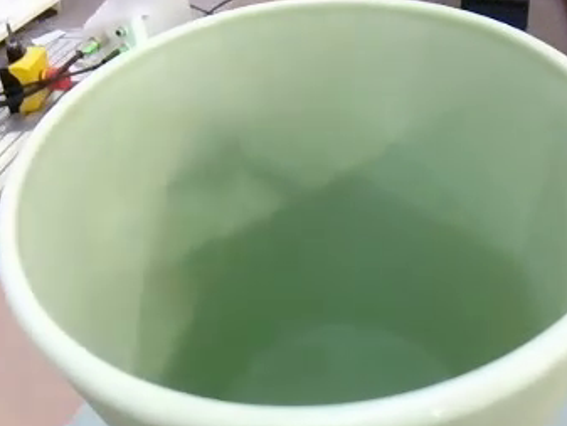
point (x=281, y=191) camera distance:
13cm.
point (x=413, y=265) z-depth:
13cm.
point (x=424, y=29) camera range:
10cm.
